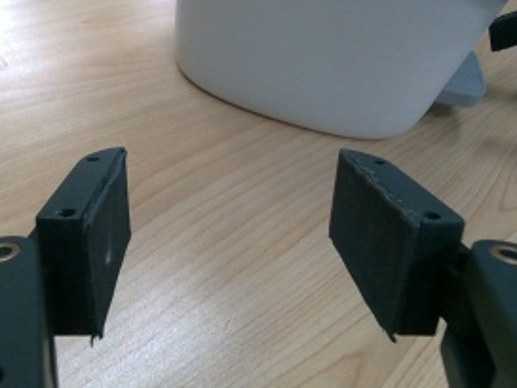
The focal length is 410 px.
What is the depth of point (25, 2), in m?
0.322
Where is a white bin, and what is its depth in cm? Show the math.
Pixel: (333, 44)
Opposite edges: (177, 48), (474, 48)
Apparent span = 474 - 177 = 297 px
Physical span: about 17.2 cm
Depth = focal length * physical span / apparent span = 410 * 17.2 / 297 = 23.7 cm
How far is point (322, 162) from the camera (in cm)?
24.4
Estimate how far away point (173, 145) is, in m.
0.238
